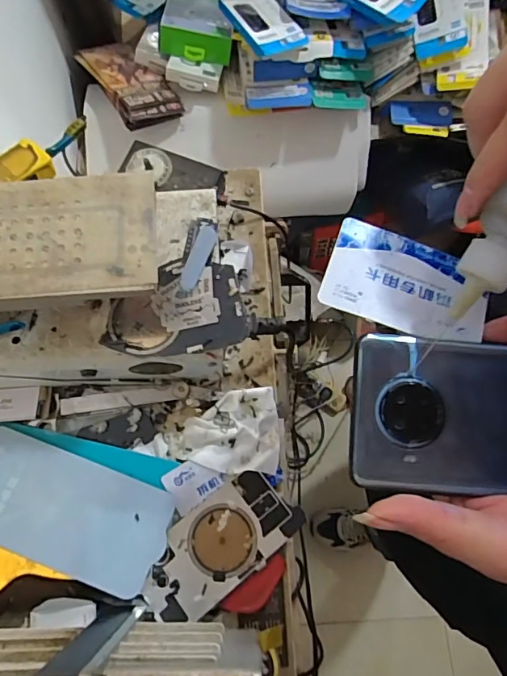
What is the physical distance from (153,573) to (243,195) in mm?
337

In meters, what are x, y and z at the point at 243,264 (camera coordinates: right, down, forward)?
(-0.009, -0.067, 0.427)

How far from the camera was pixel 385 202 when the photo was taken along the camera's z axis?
125.6 cm

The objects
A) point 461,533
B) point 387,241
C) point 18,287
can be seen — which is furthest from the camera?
point 18,287

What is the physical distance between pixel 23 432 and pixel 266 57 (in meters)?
0.79

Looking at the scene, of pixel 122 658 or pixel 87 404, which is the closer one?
pixel 122 658

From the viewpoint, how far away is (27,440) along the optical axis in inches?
14.60

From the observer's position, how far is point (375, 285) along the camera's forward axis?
24.6cm

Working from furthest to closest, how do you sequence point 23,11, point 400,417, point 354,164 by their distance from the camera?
point 354,164 → point 23,11 → point 400,417

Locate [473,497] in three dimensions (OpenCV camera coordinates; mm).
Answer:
(108, 79, 231)

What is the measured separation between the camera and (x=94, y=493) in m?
0.36

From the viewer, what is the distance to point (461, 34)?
0.91 m

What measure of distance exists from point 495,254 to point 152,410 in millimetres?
284

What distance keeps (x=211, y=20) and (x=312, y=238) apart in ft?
1.84

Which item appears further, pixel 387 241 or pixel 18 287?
pixel 18 287

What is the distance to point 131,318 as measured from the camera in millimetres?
337

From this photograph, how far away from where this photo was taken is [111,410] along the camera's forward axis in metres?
0.39

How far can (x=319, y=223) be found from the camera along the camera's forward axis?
1.15 m

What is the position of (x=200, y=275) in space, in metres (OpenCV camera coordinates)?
(-0.038, -0.045, 0.341)

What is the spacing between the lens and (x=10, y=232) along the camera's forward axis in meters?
0.30

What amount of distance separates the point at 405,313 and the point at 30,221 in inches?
9.29

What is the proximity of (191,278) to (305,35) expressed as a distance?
0.76 meters

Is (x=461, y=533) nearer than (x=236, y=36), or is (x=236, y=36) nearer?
(x=461, y=533)
